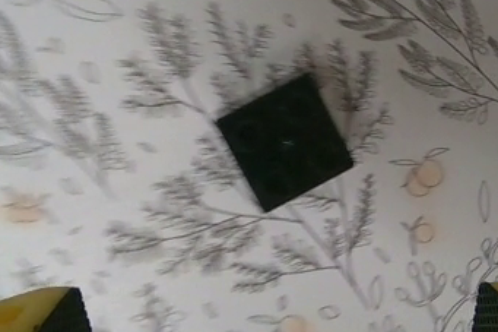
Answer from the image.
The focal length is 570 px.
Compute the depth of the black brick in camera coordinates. ~0.165 m
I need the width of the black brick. ~0.030 m
